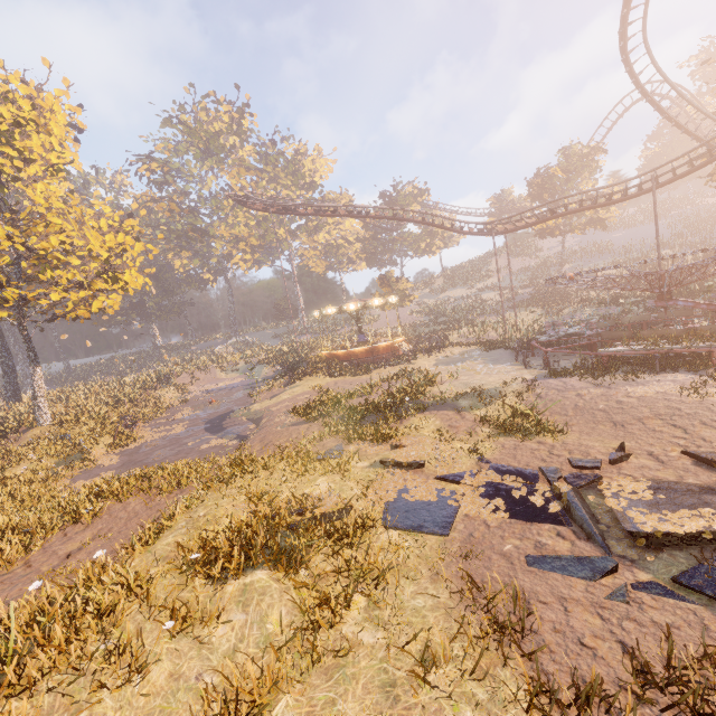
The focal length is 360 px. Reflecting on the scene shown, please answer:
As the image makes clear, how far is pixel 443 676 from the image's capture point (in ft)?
13.6

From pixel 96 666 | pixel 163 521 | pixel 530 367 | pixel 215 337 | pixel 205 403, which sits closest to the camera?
pixel 96 666

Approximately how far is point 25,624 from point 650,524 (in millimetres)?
9497

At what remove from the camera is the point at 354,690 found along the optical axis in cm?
416

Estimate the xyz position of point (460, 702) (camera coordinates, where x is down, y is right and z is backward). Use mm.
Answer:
(3688, 1097, -3838)

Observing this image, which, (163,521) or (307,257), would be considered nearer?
(163,521)

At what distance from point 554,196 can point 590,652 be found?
171 feet

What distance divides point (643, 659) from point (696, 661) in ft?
1.51

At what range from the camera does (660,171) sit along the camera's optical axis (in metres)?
63.6

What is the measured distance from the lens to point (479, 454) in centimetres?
927

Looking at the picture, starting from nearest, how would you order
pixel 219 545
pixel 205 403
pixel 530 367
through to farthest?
1. pixel 219 545
2. pixel 530 367
3. pixel 205 403

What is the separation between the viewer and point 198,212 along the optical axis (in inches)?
2154

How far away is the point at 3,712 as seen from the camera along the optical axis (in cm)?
414

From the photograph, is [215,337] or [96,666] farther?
[215,337]

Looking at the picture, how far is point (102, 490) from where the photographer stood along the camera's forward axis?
1041cm

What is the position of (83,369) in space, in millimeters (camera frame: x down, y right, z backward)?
(2017, -47158, -61469)

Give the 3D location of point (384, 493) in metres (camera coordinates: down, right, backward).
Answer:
(3.19, 0.62, -8.41)

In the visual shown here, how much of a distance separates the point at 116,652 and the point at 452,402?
1176 centimetres

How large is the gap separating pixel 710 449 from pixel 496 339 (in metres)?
20.3

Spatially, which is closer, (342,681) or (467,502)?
(342,681)

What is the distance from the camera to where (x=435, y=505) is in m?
7.58

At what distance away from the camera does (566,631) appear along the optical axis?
439 cm

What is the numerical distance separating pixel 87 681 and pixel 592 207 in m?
32.7
